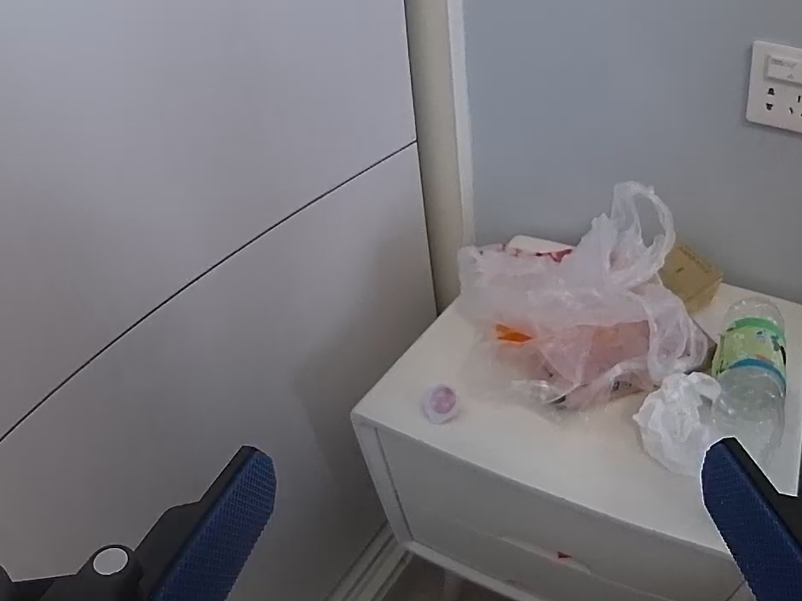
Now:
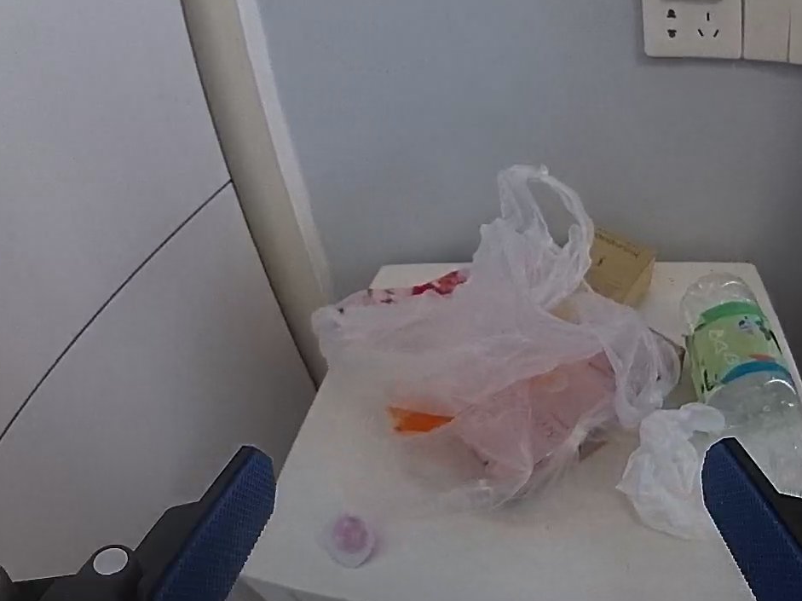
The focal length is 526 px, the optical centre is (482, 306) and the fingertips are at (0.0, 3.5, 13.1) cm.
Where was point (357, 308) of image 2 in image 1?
[493, 253]
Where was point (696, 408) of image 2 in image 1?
[704, 377]
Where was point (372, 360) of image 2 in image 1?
[492, 290]
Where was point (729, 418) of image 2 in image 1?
[724, 391]
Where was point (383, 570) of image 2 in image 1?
[456, 430]
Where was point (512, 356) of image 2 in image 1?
[586, 305]
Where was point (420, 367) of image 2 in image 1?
[523, 300]
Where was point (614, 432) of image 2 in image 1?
[644, 382]
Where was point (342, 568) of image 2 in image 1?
[429, 422]
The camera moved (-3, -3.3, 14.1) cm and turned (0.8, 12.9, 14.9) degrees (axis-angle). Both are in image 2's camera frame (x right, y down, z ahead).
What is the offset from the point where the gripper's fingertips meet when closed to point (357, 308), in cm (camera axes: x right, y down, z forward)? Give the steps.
Same point in image 1: (493, 253)
Lens distortion: small
Without the rotation = (493, 253) rotated by (-0.8, -12.9, -14.9) degrees = (361, 274)
Shift in y = 274 - 308 = -34 px
Pixels from centre = 274 - 306 = -32 px
Depth = (focal length × move down - pixels from centre × move ahead) / shift = (526 × (-3.3) - (-32) × 14.1) / (-34) = (-1735.8 - (-451.2)) / (-34) = -1284.6 / (-34) = 37.8 cm
Right of the camera ≈ -9.2 cm
Down from the camera ≈ 0.1 cm
From the fingertips = (right, down, depth) - fingertips = (-9.2, 0.1, 37.8) - (0.0, 3.5, 13.1) = (-9.2, -3.4, 24.7) cm
Is that point where the fingertips would close? no
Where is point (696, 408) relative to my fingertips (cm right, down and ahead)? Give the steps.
Same point in image 1: (704, 377)
Lens distortion: noticeable, but triangulation still works here
Without the rotation = (704, 377) rotated by (-0.8, -12.9, -14.9) degrees = (587, 339)
Shift in x = 587 - 696 = -109 px
Pixels from centre = 587 - 482 = 105 px
Depth = (focal length × move right - pixels from centre × move ahead) / shift = (526 × (-3) - 105 × 14.1) / (-109) = (-1578 - 1480.5) / (-109) = -3058.5 / (-109) = 28.1 cm
Right of the camera ≈ 12.3 cm
Down from the camera ≈ 5.9 cm
From the fingertips = (right, down, depth) - fingertips = (12.3, 5.9, 28.1) - (0.0, 3.5, 13.1) = (12.3, 2.4, 15.0) cm
Is that point where the fingertips would close? no
